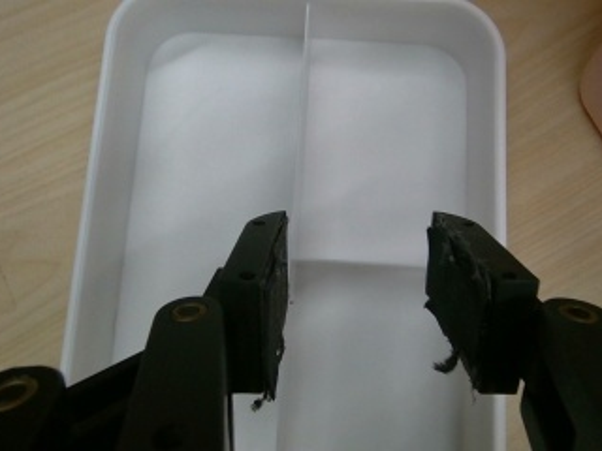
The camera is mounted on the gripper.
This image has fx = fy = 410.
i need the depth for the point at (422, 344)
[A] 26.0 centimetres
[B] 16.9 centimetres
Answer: B
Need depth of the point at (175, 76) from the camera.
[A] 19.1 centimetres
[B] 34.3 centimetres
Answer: A
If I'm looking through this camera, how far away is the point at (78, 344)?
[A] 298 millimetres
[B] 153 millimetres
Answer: B
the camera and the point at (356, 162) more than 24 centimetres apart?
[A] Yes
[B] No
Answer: B
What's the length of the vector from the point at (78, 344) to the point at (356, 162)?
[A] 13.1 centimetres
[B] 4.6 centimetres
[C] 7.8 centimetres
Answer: A
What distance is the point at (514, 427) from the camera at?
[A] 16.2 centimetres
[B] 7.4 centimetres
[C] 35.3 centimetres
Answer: A
